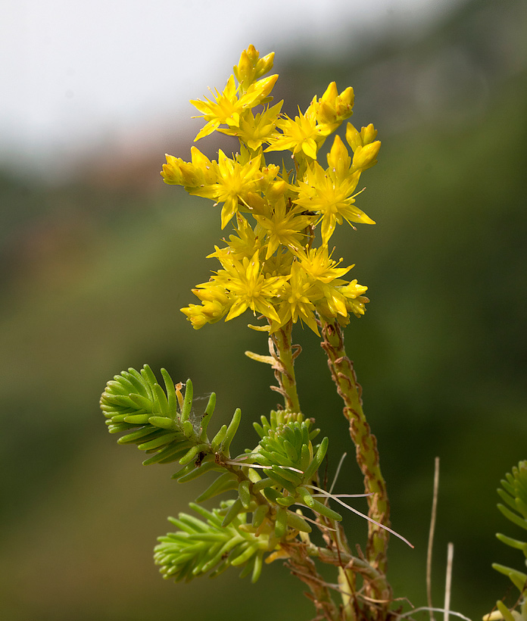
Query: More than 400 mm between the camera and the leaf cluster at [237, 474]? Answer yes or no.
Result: no
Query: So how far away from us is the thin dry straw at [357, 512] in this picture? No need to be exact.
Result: It's 164 mm away.
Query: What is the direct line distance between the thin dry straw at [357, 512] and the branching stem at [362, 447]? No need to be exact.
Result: Roughly 14 mm.
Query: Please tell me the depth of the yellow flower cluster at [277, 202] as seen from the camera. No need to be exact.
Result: Depth: 153 mm.
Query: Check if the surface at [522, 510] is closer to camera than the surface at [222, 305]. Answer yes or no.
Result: no
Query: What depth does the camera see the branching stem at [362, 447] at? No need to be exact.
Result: That's 171 mm.
